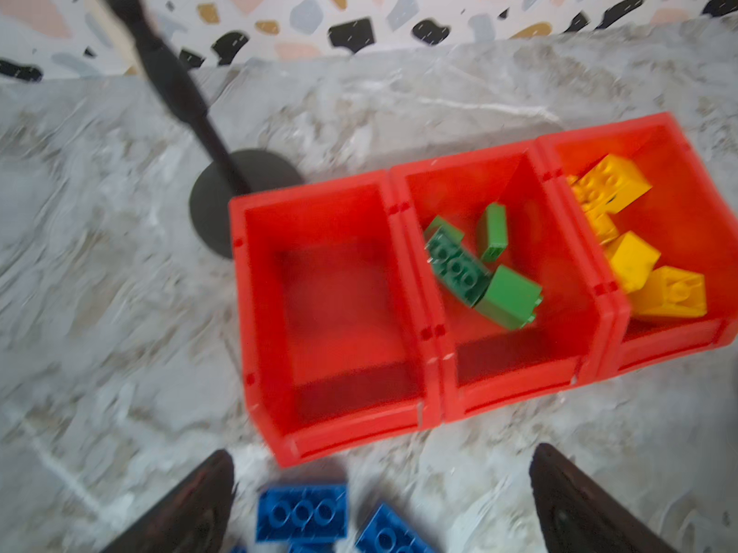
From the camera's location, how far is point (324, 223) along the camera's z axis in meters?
0.273

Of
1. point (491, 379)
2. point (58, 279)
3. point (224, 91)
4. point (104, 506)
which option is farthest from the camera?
point (224, 91)

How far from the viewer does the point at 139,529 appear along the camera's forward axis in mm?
66

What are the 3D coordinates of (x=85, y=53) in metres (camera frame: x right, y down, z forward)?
(-0.329, -0.243, 0.388)

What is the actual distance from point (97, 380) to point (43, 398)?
0.143 ft

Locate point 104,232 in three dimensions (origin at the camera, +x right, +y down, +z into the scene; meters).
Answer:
(-0.260, -0.039, 0.318)

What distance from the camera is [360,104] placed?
14.47 inches

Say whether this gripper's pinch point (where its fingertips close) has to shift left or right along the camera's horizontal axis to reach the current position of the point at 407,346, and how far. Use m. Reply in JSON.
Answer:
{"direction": "right", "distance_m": 0.029}

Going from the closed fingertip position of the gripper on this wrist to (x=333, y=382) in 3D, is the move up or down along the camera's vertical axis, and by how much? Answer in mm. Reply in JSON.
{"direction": "down", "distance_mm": 29}

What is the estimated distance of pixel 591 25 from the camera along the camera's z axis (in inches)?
16.49

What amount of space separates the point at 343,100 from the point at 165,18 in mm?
210

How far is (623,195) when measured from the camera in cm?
26.6

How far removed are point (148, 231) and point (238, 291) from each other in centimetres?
17.6

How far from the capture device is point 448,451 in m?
0.242

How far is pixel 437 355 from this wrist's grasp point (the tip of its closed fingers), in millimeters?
108

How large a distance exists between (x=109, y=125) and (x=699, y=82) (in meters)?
0.688

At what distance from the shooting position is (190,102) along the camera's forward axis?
20.7cm

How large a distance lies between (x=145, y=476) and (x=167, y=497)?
0.767ft

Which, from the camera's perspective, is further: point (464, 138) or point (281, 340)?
point (464, 138)

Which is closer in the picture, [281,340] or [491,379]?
[491,379]

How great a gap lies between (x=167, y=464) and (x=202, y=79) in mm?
383

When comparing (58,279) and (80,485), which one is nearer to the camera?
(80,485)

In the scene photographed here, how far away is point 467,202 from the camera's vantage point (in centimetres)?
29.2

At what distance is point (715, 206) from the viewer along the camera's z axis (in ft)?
0.735

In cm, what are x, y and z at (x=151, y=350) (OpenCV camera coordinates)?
(-19.0, 6.1, 27.7)

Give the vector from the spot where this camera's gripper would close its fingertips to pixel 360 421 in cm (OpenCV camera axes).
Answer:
(-0.8, 4.0, 12.1)

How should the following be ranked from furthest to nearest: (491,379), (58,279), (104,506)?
(58,279) → (104,506) → (491,379)
